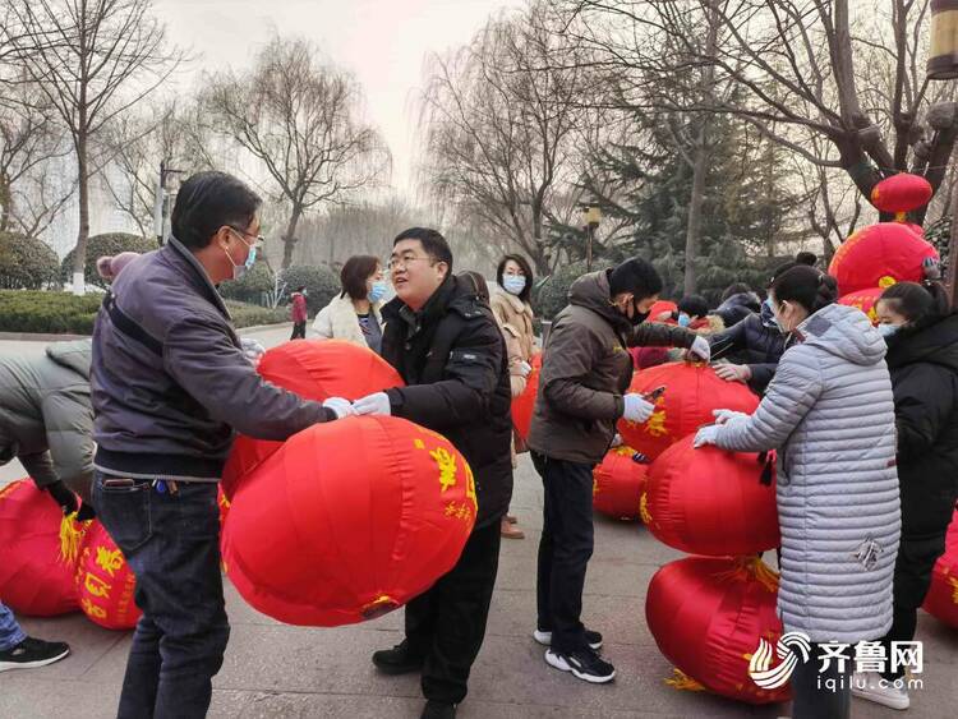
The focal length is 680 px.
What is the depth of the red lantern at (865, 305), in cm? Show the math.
Endpoints: (837, 301), (877, 301)
Physical size ≈ 21.3 cm
Size in pixels = 877 - 837 = 40 px
Depth = focal length * physical size / size in pixels = 680 * 21.3 / 40 = 362.1 cm
